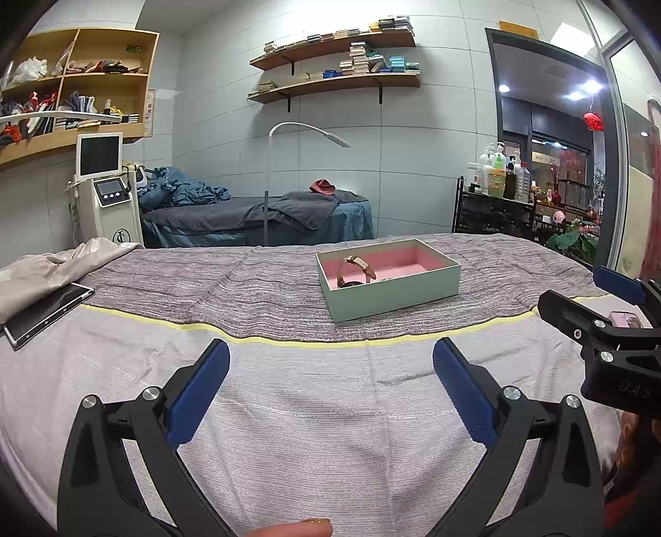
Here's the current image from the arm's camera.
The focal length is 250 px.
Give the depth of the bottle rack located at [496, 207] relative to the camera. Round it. Roughly 0.85m
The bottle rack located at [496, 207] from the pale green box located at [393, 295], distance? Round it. Roughly 0.84m
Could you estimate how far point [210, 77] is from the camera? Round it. Roughly 1.76m
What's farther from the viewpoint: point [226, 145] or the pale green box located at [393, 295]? Point [226, 145]
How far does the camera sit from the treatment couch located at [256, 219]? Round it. Roughly 1.05m
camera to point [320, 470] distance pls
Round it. Roughly 0.13m
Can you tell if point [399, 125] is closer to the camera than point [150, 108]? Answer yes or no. Yes
